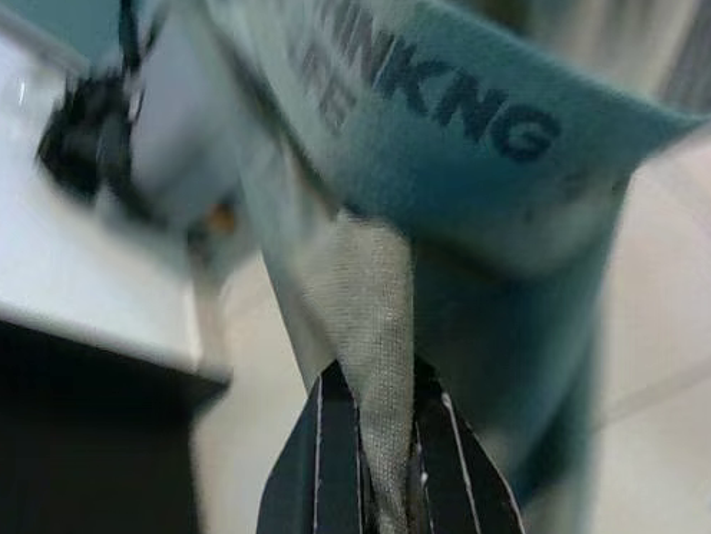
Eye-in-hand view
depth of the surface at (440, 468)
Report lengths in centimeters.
I'd estimate 7.6 centimeters.
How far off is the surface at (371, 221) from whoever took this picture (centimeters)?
It's about 8.8 centimeters away.
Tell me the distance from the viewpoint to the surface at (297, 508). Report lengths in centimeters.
Around 7.1 centimeters.
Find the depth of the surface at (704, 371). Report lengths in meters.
The depth is 0.760 meters.
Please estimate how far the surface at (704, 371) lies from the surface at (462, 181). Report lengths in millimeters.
Estimated: 818 millimeters.
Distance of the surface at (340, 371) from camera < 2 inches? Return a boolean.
false
